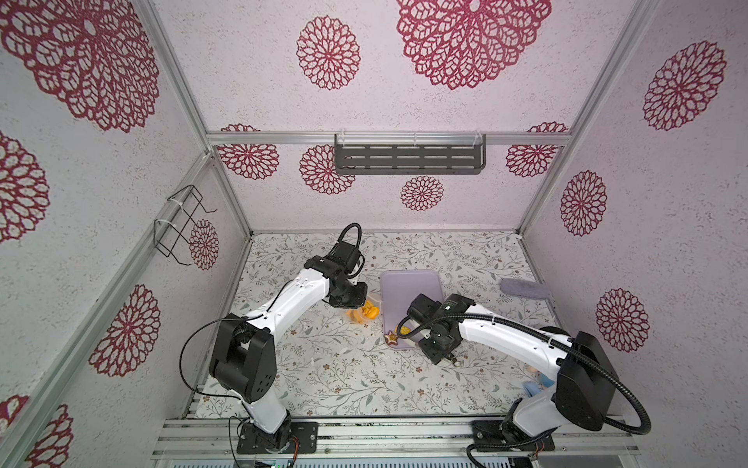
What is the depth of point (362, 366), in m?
0.879
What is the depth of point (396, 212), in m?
1.224
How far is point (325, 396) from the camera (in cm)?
82.6
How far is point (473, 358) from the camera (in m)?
0.894
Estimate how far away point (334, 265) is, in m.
0.635
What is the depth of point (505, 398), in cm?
82.3
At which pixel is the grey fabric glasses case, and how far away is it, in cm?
(520, 288), 102.0 cm
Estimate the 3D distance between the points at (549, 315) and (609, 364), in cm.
57.5
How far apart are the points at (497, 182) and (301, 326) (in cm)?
89.4
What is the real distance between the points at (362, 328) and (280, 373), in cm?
28.1
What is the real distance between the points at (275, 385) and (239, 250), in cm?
63.5
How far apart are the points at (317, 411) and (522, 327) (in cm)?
59.0
